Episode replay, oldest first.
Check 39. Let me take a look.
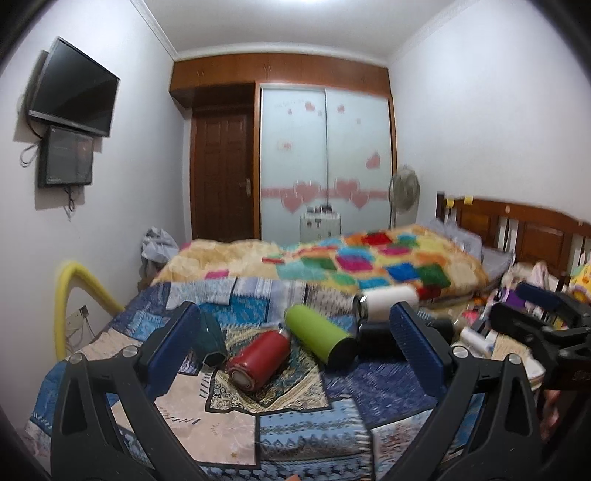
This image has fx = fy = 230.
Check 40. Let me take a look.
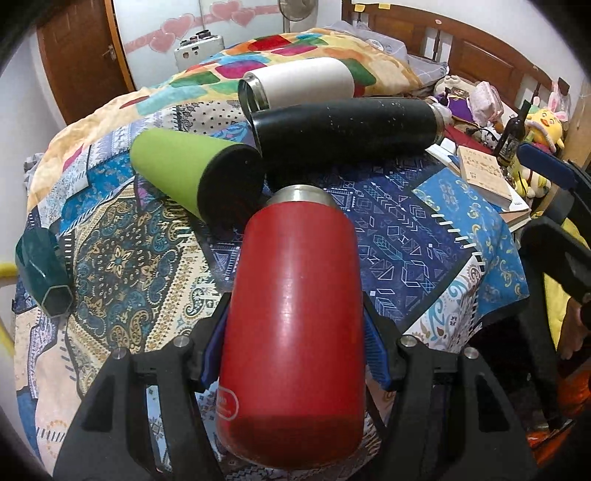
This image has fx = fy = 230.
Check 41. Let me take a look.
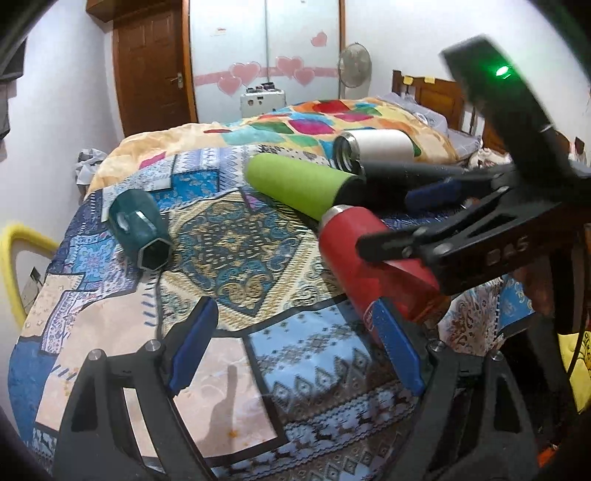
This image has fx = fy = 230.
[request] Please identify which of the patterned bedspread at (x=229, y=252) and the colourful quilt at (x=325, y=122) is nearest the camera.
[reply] patterned bedspread
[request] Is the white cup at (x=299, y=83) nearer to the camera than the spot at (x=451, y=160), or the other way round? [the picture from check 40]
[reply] white cup at (x=299, y=83)
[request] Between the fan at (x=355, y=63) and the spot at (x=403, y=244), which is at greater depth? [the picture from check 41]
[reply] fan at (x=355, y=63)
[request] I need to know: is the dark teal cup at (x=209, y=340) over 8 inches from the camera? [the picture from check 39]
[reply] Yes.
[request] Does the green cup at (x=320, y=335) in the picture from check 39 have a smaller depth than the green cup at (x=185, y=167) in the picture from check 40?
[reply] No.
